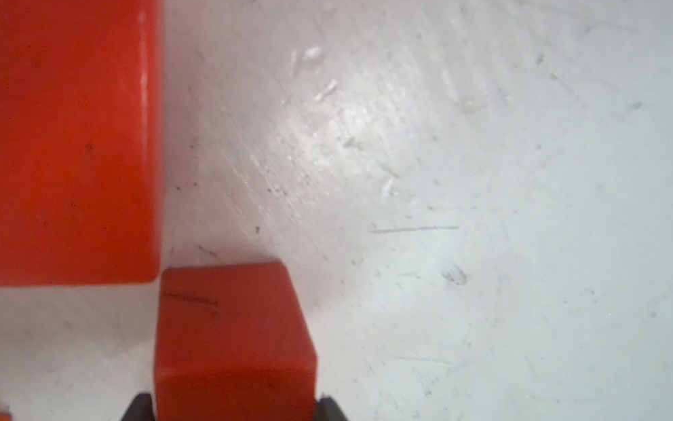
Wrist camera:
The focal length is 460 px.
depth of the point at (300,111)
Give it in metres. A rough figure will do. Tell me briefly.
=> I'd estimate 0.09 m.
depth of the point at (77,341)
Give it in metres. A rough figure will do. Tell me briefly.
=> I'd estimate 0.10 m.
depth of the point at (554,24)
Give it in metres. A rough figure will do. Tell me briefly.
=> I'd estimate 0.10 m.
depth of the point at (304,89)
Give it in metres. A rough figure will do. Tell me briefly.
=> I'd estimate 0.09 m.
depth of the point at (494,53)
Give it in metres. A rough figure will do. Tell me briefly.
=> I'd estimate 0.10 m.
